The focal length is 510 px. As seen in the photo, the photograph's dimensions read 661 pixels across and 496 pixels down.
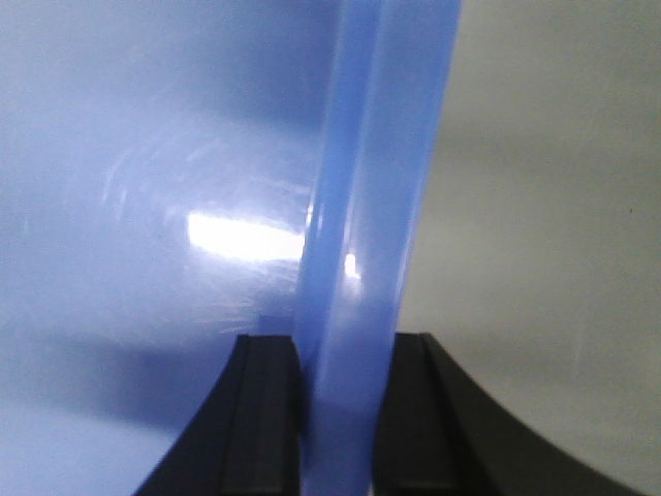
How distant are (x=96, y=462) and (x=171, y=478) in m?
0.109

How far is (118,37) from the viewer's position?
145 millimetres

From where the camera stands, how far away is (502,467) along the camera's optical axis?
63 millimetres

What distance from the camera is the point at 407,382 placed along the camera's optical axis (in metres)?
0.090

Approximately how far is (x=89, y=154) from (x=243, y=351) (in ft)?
0.273

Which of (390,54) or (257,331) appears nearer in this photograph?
(390,54)

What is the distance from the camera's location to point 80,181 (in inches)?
5.81

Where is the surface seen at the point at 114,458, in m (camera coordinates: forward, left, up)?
(0.157, 0.066, -0.069)

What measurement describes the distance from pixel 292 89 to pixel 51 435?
12.6cm

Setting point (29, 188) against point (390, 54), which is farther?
point (29, 188)

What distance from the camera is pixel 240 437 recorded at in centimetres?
7.5

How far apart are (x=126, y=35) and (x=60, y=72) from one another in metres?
0.021

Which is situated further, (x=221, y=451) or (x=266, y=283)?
(x=266, y=283)

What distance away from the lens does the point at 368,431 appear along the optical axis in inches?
3.41

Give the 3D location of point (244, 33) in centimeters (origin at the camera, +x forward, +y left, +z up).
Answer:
(14.9, 2.5, 5.7)

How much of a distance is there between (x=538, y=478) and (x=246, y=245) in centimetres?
10.7

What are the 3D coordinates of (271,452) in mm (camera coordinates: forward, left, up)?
(72, 8, -31)

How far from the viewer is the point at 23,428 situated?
15.3cm

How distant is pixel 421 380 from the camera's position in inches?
3.55

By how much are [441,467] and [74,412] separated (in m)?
0.124

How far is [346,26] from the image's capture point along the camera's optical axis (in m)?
0.149
